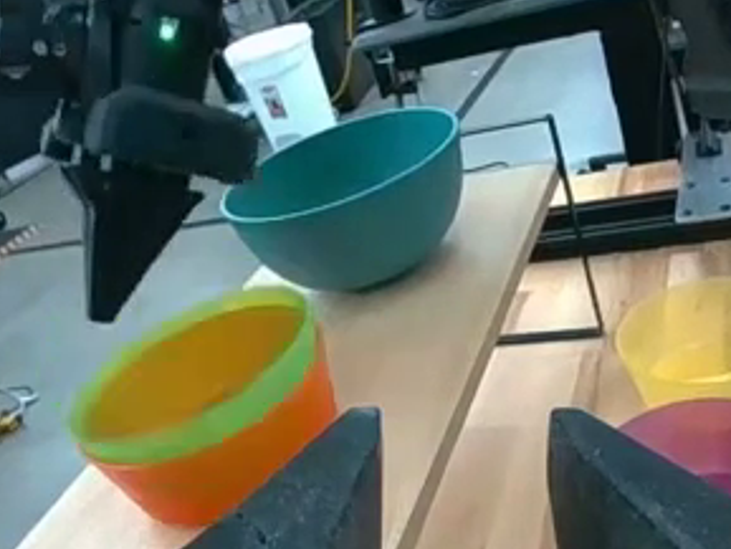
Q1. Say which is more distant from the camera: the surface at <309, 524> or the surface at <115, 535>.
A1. The surface at <115, 535>.

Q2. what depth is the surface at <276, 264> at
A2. About 457 mm.

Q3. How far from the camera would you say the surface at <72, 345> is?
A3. About 3239 mm.

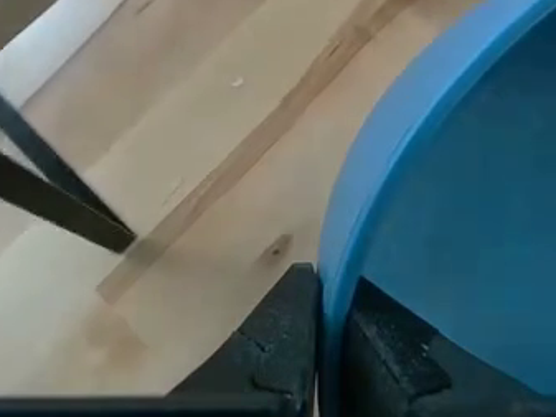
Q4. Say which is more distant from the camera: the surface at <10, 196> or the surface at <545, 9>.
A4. The surface at <10, 196>.

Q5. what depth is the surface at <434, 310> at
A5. About 127 mm.

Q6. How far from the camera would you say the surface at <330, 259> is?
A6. About 91 mm.

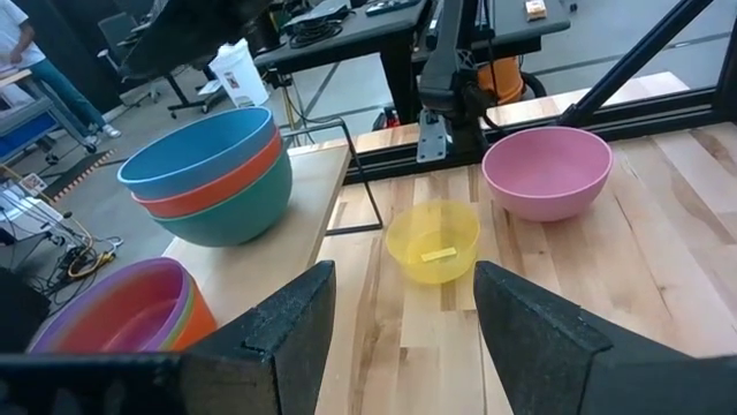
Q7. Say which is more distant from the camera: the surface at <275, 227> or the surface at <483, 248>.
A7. The surface at <483, 248>.

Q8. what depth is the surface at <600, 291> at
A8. About 390 mm.

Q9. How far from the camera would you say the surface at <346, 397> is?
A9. About 388 mm.

